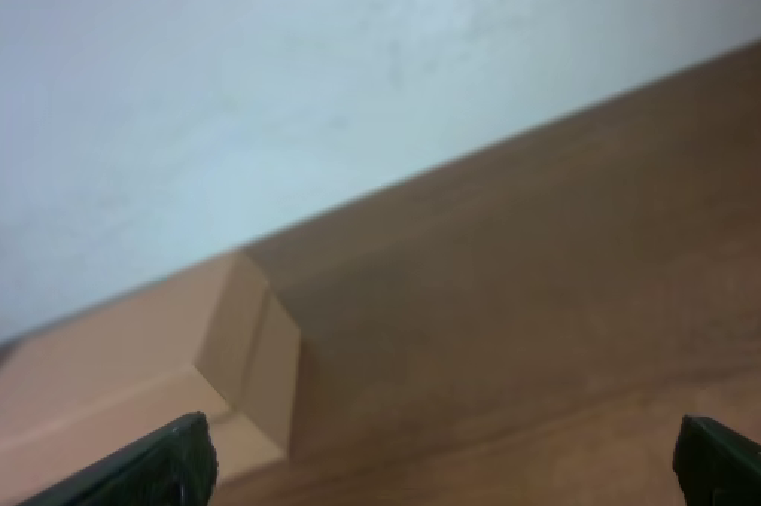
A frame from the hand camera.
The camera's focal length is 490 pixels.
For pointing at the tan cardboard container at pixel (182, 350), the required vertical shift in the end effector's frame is down.
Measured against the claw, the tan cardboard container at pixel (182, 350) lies left.
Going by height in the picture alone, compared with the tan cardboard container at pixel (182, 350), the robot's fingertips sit lower.
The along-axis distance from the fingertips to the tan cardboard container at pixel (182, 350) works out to 17 centimeters.
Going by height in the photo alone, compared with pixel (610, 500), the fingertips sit higher.
